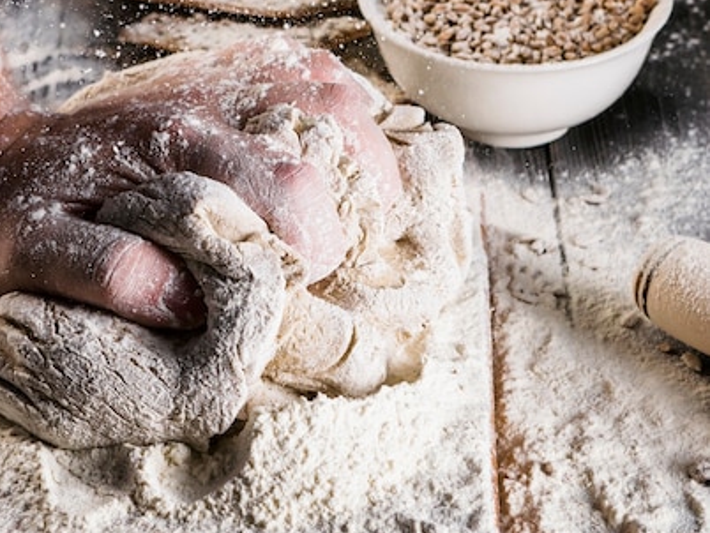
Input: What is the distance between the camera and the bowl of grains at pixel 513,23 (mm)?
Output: Approximately 1068 mm.
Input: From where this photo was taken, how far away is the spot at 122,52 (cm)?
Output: Approximately 115.3 cm.
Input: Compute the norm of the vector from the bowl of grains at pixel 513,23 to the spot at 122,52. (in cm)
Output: Approximately 20.4 cm.
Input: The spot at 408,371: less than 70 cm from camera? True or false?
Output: False.
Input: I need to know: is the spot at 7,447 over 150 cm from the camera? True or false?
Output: False.
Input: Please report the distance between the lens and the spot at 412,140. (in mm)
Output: Approximately 945 mm.
